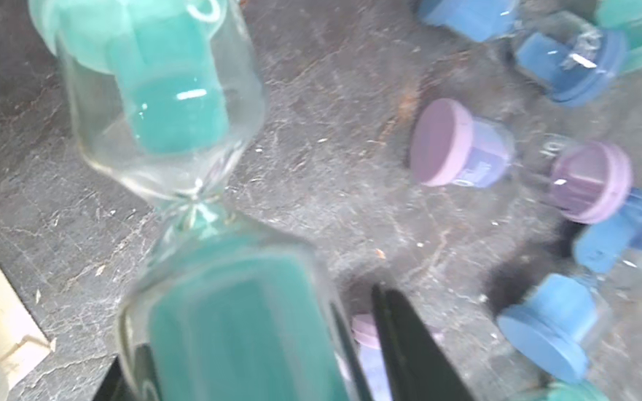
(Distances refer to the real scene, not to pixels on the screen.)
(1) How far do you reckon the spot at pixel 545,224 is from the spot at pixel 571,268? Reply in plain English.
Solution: Measured in 3D, the distance from the spot at pixel 545,224 to the spot at pixel 571,268 is 2.9 centimeters.
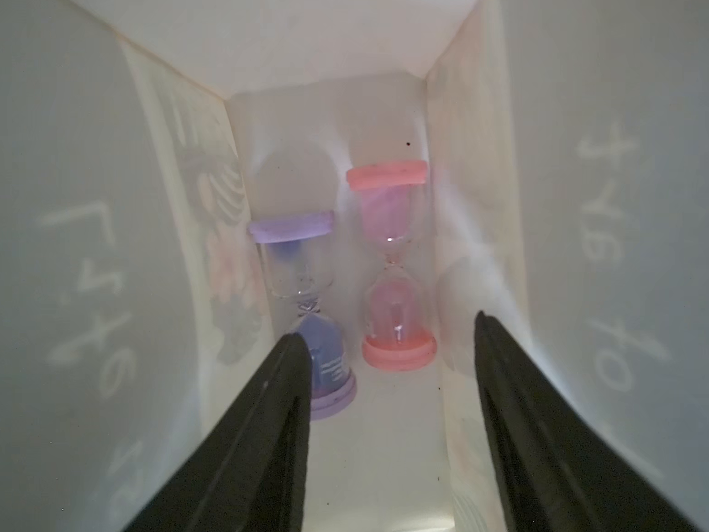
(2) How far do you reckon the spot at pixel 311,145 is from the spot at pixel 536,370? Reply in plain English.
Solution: Measured in 3D, the distance from the spot at pixel 311,145 to the spot at pixel 536,370 is 12.1 centimeters.
